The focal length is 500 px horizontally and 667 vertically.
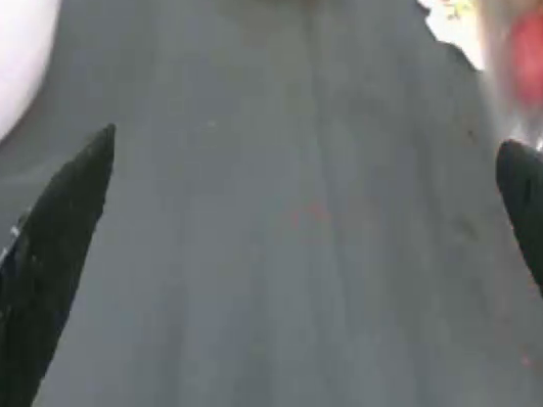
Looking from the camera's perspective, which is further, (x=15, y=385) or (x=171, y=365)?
(x=171, y=365)

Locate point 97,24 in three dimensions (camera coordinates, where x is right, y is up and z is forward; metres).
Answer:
(-0.098, 0.076, 0.276)

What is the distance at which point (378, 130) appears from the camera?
302 mm

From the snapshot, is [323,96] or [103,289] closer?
[103,289]

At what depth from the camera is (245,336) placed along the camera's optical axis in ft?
0.67

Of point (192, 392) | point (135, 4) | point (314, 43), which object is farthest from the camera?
point (314, 43)

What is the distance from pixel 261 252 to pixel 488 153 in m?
0.18

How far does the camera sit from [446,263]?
0.853 feet

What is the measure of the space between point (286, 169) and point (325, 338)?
0.07 meters

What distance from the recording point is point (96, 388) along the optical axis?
176mm

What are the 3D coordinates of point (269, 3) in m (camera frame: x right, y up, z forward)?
(-0.002, 0.104, 0.340)

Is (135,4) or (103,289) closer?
(103,289)

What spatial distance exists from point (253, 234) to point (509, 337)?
0.427 feet

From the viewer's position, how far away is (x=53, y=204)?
98mm

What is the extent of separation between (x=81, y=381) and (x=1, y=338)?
10.0 cm

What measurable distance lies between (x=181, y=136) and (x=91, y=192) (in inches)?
5.35

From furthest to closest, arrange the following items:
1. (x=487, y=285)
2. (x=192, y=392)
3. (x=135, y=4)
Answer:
1. (x=135, y=4)
2. (x=487, y=285)
3. (x=192, y=392)

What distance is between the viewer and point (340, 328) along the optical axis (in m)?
0.22

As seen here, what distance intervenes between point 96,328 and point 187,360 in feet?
0.11

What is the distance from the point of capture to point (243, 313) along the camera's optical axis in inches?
8.21

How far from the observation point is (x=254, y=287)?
0.711ft

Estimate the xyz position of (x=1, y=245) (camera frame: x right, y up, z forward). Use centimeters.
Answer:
(-4.6, -0.5, 8.4)

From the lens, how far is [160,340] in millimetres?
192
